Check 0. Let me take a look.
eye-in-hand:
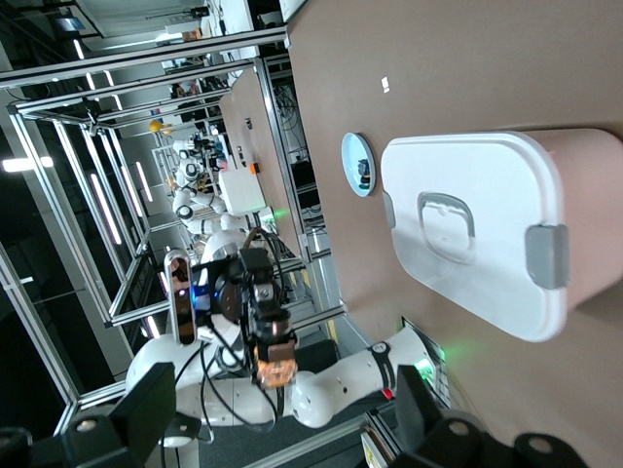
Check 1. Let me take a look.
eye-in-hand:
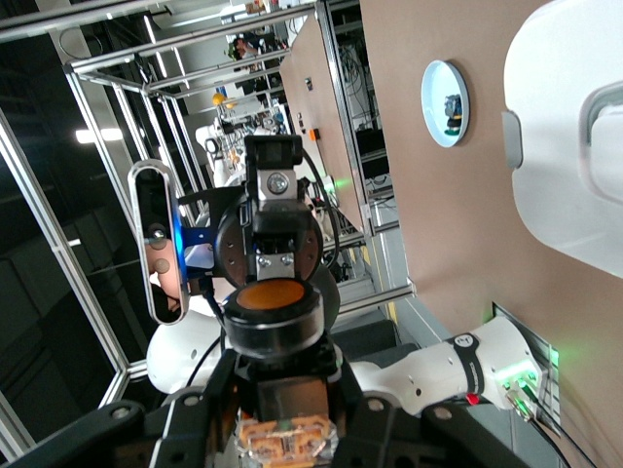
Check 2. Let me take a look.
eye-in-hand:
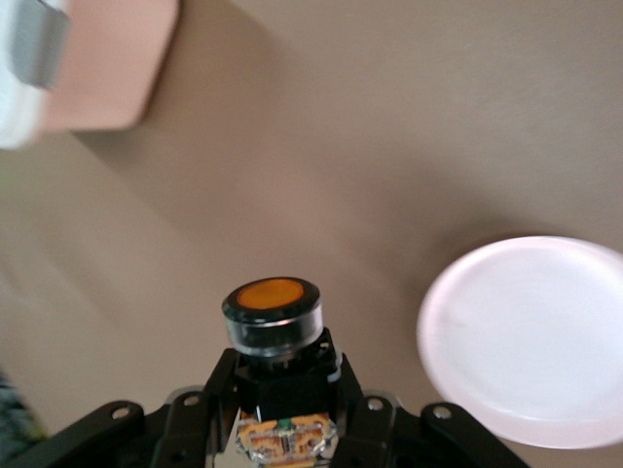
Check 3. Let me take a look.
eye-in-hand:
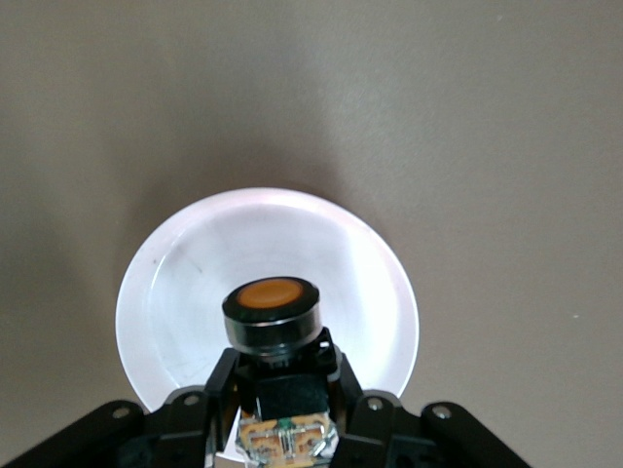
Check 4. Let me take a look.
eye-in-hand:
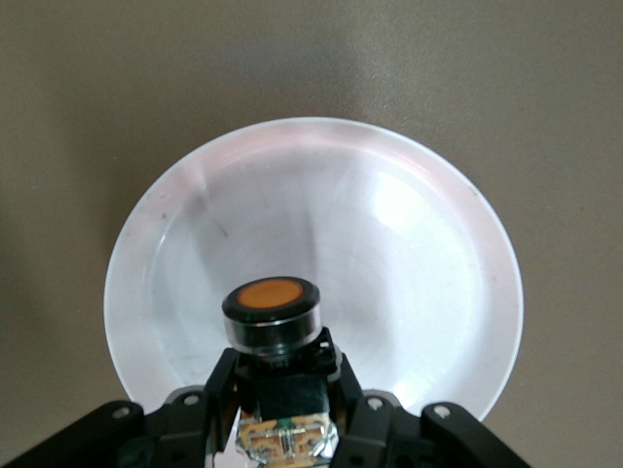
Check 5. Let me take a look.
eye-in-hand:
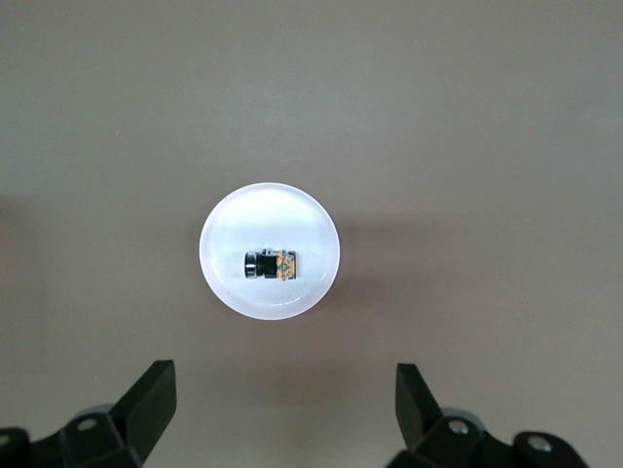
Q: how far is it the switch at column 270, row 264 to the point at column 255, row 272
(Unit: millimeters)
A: 21 millimetres
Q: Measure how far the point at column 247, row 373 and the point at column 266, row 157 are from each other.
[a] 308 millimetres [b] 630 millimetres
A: a
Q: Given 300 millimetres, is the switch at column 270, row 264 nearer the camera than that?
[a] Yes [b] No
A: b
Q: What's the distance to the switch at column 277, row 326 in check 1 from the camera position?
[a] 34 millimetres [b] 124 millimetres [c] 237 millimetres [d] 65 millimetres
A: b
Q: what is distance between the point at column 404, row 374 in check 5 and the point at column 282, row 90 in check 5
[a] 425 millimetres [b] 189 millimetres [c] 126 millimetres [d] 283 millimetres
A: a
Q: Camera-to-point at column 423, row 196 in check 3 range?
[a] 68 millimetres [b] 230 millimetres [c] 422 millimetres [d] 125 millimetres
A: b
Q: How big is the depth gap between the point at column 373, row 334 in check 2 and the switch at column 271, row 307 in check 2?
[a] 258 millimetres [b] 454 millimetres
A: a
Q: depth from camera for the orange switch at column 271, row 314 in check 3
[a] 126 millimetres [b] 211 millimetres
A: a
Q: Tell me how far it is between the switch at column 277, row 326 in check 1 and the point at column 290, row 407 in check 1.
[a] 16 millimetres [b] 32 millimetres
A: b
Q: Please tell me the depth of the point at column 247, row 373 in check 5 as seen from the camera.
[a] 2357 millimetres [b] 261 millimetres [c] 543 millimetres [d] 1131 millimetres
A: c
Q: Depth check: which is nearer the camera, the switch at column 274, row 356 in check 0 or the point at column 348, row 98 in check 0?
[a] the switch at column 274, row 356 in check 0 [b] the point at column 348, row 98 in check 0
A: a
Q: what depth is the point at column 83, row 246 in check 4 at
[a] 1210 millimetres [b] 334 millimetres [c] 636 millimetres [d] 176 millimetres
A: d
